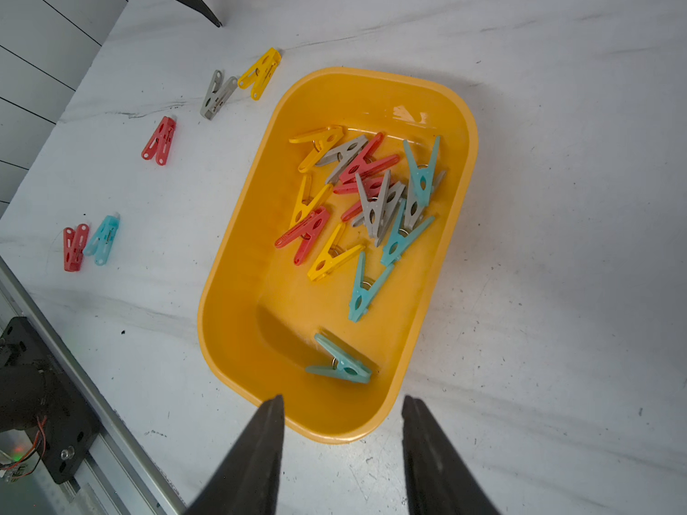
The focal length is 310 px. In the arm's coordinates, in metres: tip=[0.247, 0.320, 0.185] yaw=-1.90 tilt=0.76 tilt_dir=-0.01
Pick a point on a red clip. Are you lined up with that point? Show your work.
Red clip: at (157, 148)
Spot straight below the gripper: (393, 372)
Error right in the image: about -0.286 m
Error up in the image: about 0.217 m
Image right, in the arm's axes = (cos(yaw), sin(yaw)) = (cos(-1.90), sin(-1.90)) = (-0.323, -0.946)
Image up, in the arm's axes = (-sin(yaw), cos(yaw)) = (0.946, -0.323)
Move = error right * image right + error up * image up = -0.286 * (-0.323, -0.946) + 0.217 * (0.946, -0.323) = (0.298, 0.200) m
New position = tip + move = (0.247, 0.320) + (0.298, 0.200) = (0.545, 0.520) m
Distance to move = sqrt(0.298^2 + 0.200^2) = 0.359 m
Lined up (within 0.02 m)? 0.359 >= 0.02, so no
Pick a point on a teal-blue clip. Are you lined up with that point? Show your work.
Teal-blue clip: at (346, 369)
Spot straight below the gripper: (393, 372)
Error right in the image: about -0.046 m
Error up in the image: about -0.007 m
Image right, in the arm's axes = (cos(yaw), sin(yaw)) = (cos(-1.90), sin(-1.90)) = (-0.323, -0.946)
Image up, in the arm's axes = (-sin(yaw), cos(yaw)) = (0.946, -0.323)
Move = error right * image right + error up * image up = -0.046 * (-0.323, -0.946) + (-0.007) * (0.946, -0.323) = (0.008, 0.046) m
New position = tip + move = (0.247, 0.320) + (0.008, 0.046) = (0.255, 0.366) m
Distance to move = sqrt(0.008^2 + 0.046^2) = 0.047 m
Lined up (within 0.02 m)? 0.047 >= 0.02, so no
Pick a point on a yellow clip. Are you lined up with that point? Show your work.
Yellow clip: at (260, 72)
Spot straight below the gripper: (393, 372)
Error right in the image: about -0.149 m
Error up in the image: about 0.284 m
Image right, in the arm's axes = (cos(yaw), sin(yaw)) = (cos(-1.90), sin(-1.90)) = (-0.323, -0.946)
Image up, in the arm's axes = (-sin(yaw), cos(yaw)) = (0.946, -0.323)
Move = error right * image right + error up * image up = -0.149 * (-0.323, -0.946) + 0.284 * (0.946, -0.323) = (0.317, 0.049) m
New position = tip + move = (0.247, 0.320) + (0.317, 0.049) = (0.564, 0.369) m
Distance to move = sqrt(0.317^2 + 0.049^2) = 0.321 m
Lined up (within 0.02 m)? 0.321 >= 0.02, so no
